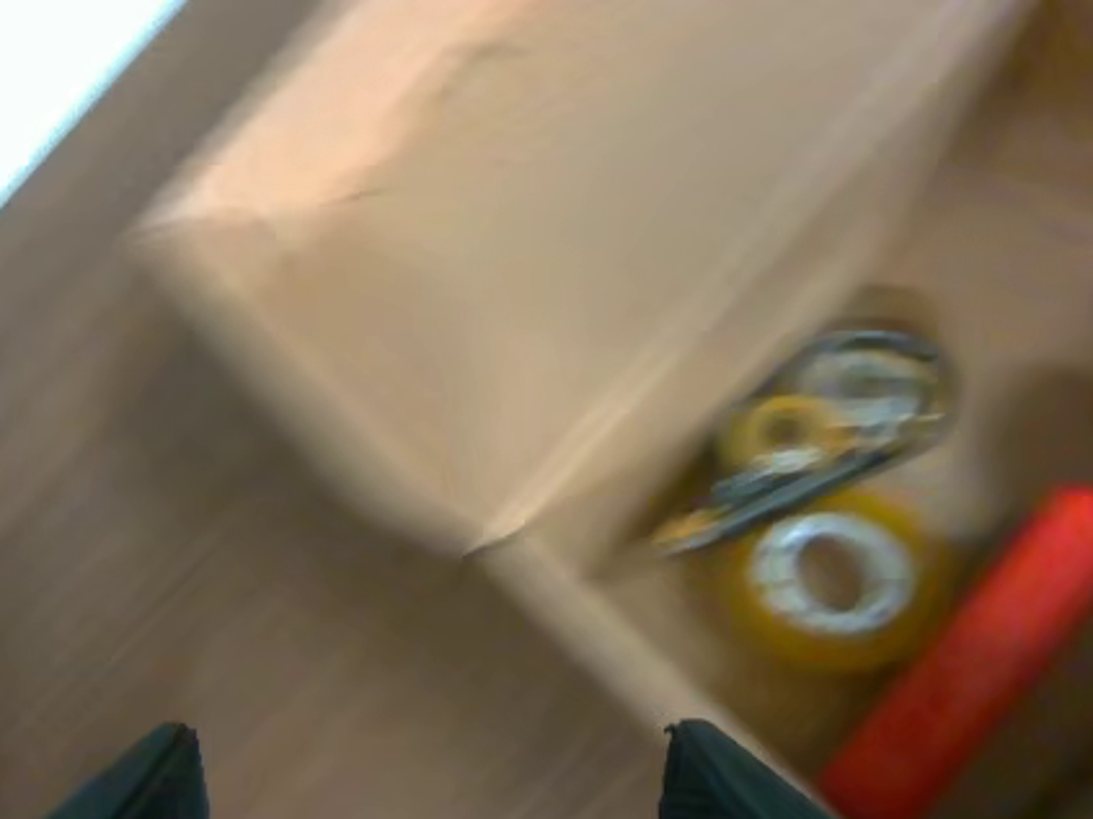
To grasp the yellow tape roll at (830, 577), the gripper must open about 6 cm.
